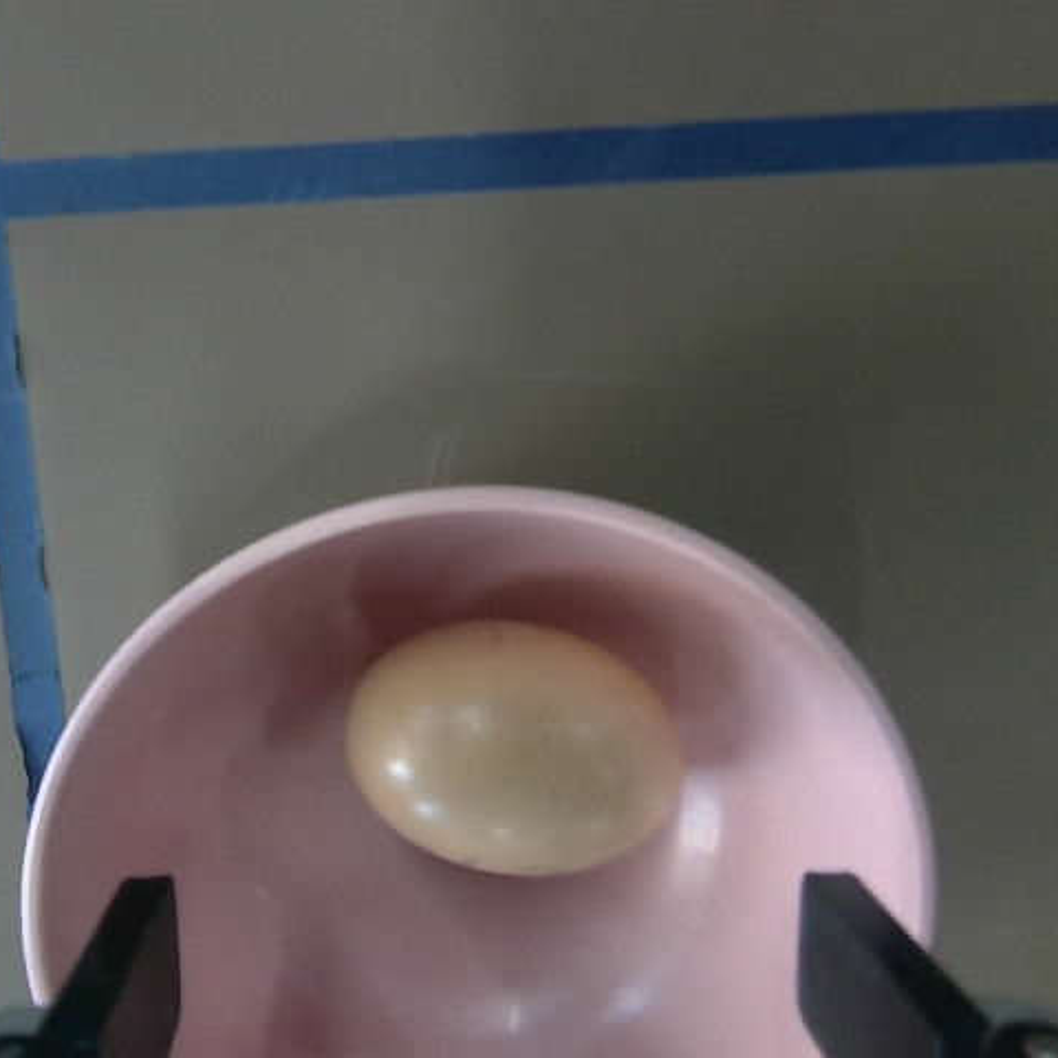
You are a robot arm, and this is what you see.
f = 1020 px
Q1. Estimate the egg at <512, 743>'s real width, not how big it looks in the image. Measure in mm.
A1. 58 millimetres

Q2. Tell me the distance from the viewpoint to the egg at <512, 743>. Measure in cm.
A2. 16.6 centimetres

